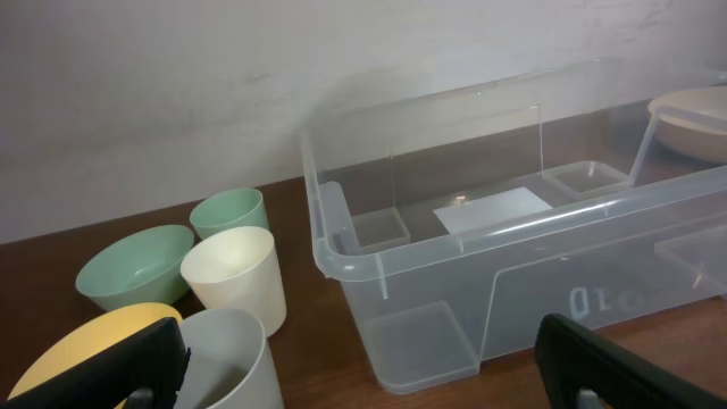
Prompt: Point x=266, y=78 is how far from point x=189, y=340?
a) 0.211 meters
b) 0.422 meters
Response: b

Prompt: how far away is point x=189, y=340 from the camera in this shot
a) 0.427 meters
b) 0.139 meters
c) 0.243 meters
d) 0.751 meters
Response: c

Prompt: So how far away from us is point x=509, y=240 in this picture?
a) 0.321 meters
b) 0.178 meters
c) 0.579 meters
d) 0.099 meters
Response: b

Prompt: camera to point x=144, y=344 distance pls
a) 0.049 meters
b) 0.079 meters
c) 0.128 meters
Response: b

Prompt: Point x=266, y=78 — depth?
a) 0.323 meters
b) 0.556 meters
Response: b

